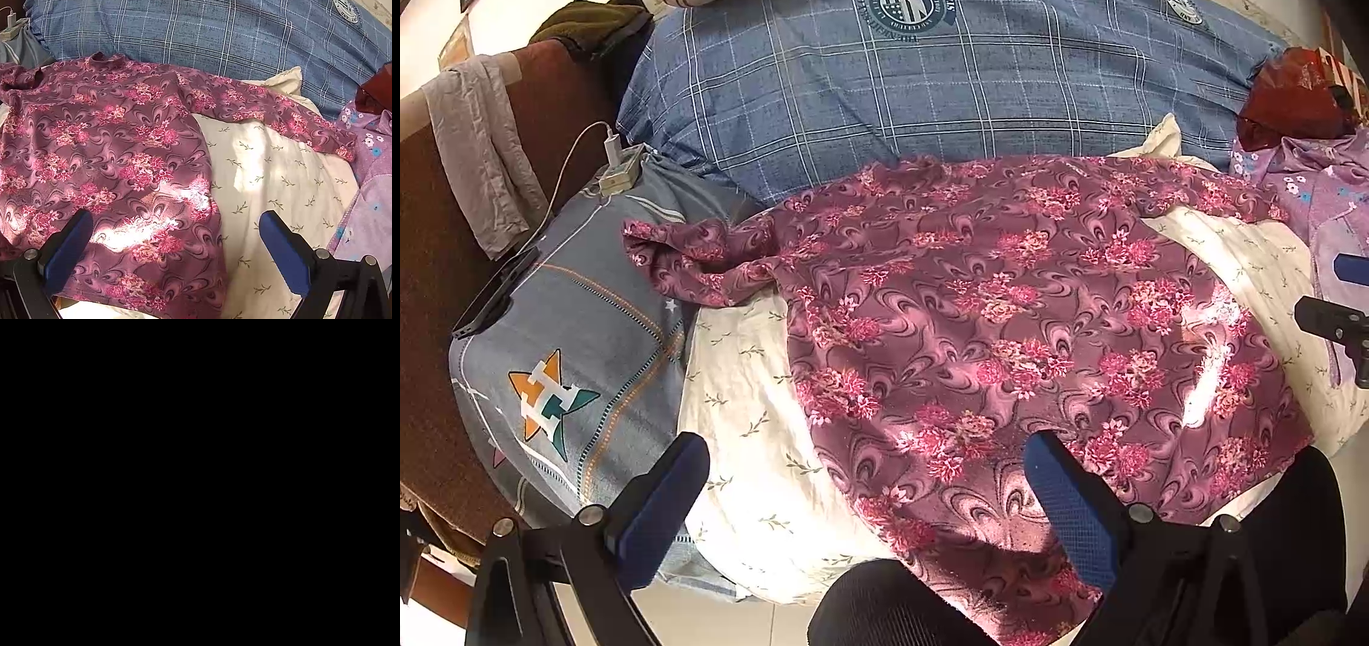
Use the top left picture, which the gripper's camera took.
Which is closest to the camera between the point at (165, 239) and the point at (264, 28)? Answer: the point at (165, 239)
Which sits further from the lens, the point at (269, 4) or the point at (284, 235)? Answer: the point at (269, 4)
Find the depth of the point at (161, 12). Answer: 43 cm
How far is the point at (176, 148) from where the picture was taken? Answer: 28 cm
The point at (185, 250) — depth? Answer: 19 cm
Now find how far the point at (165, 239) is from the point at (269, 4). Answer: 56 cm
